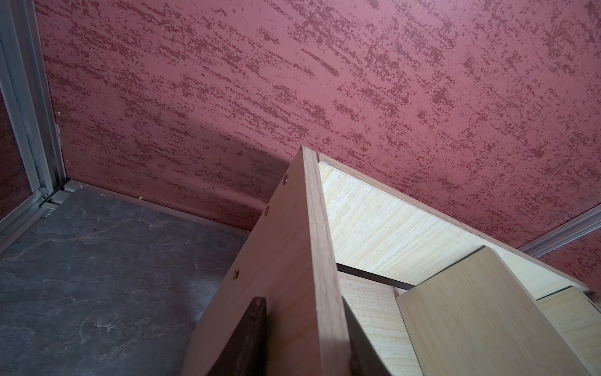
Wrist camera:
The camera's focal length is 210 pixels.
Q1. the depth at the spot at (105, 247), in m? Just the number.
A1. 0.356

Q2. the camera and the spot at (141, 147) less than 0.6 m apart? Answer yes or no.
A2. Yes

Q3. Let me know whether the spot at (488, 107) is farther from the camera than 0.2 m. Answer yes or no.
A3. Yes

Q4. farther from camera: the spot at (123, 49) or the spot at (368, 252)?
A4. spot at (123, 49)

Q5. Find the distance between the spot at (401, 98) and the camera. In m, please. Just the number.
A5. 0.352

Q6. What's the distance from my viewpoint to the spot at (78, 307), in m? Just the number.
A6. 0.294

